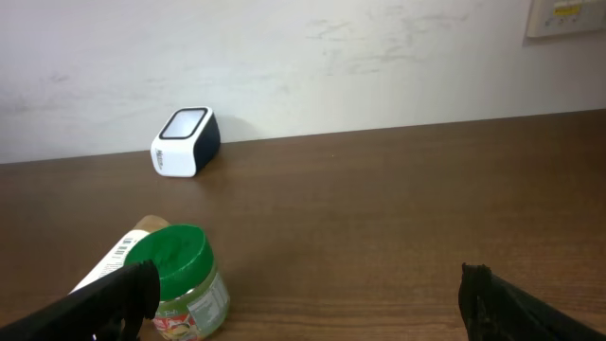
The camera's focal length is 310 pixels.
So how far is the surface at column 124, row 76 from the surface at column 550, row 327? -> 70.4 centimeters
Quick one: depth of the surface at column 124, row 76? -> 60.1 centimeters
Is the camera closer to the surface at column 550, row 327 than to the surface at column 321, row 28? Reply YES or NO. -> YES
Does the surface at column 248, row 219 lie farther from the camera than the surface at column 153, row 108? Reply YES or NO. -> NO
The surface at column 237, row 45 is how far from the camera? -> 55.7 centimeters
